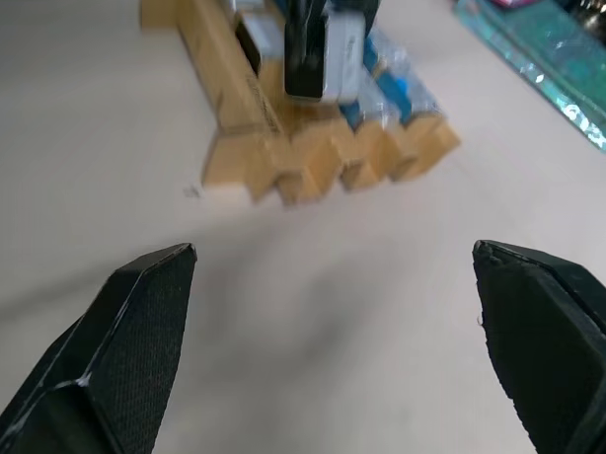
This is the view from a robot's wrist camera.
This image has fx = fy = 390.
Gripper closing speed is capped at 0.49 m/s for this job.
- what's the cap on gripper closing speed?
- The gripper closing speed is capped at 0.49 m/s.
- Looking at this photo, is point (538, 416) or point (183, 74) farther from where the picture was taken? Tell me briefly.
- Comparing point (183, 74) and point (538, 416), the more distant object is point (183, 74).
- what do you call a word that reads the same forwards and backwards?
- It's called a palindrome.
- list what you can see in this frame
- Two black gripper fingers, a tan zigzag-edged holder with blurry black, silver and blue items, and part of a shiny teal item, all over a pale tabletop.
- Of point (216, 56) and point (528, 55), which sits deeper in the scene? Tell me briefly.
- Between point (216, 56) and point (528, 55), the greater distance from the camera belongs to point (528, 55).
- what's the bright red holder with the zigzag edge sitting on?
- The zigzag-edged holder is tan, not bright red, and it's sitting on a pale tabletop.
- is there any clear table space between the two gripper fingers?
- Yes, there is.
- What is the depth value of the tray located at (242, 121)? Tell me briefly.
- The camera sees the tray located at (242, 121) at a depth of 217 millimeters.
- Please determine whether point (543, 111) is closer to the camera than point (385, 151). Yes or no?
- No.
